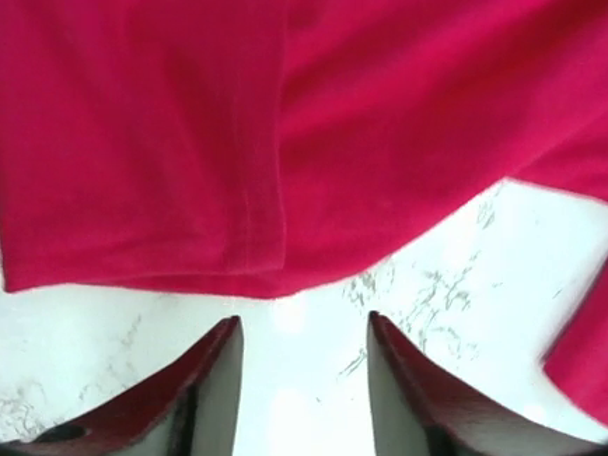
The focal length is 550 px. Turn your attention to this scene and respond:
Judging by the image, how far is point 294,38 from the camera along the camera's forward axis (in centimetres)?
18.9

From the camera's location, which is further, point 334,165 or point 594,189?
point 594,189

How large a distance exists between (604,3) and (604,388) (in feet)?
0.65

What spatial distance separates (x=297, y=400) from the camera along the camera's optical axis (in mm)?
246

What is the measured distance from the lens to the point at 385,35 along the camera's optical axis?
19.6cm

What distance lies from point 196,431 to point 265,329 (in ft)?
0.47

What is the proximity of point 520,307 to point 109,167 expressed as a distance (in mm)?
199

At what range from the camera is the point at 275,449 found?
0.25m

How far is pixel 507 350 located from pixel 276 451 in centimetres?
12.6

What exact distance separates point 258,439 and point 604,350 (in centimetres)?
18.1

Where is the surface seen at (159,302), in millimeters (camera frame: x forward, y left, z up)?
(210, 56, -29)

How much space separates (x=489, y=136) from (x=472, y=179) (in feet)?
0.06

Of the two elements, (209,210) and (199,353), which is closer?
(199,353)

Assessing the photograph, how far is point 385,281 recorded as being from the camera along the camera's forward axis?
9.36 inches

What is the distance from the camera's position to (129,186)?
188 mm

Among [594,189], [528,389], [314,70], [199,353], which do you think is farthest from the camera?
[528,389]

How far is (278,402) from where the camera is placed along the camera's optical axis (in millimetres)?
243

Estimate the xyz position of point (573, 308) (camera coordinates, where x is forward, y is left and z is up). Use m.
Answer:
(0.277, -0.139, -0.041)

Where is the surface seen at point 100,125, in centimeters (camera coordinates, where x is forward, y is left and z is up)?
(17.8, 6.5, 3.3)

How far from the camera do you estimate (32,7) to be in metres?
0.16

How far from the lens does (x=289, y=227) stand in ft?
0.69

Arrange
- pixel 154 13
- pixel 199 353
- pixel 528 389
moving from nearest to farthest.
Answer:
pixel 199 353 < pixel 154 13 < pixel 528 389

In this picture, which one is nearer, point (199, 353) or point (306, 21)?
point (199, 353)
